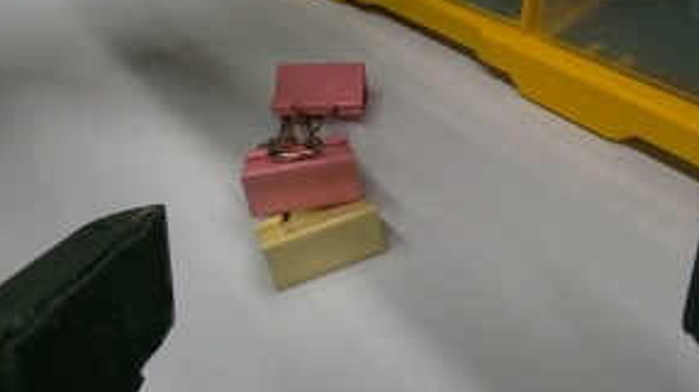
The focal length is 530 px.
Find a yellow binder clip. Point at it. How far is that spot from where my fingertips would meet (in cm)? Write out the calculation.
Where the fingertips would meet: pixel (416, 213), depth ≈ 11.2 cm
Yellow binder clip: pixel (325, 244), depth ≈ 18.2 cm
Ahead = object depth − fingertip depth = 18.2 − 11.2 = 7.0 cm
Right of the fingertips ≈ -2.6 cm
Down from the fingertips ≈ 1.5 cm
Distance = √(ahead² + right² + down²) = √(7.0² + (-2.6)² + 1.5²) = 7.6 cm
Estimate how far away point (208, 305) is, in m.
0.183
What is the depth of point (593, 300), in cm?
17.2
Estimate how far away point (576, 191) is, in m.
0.207
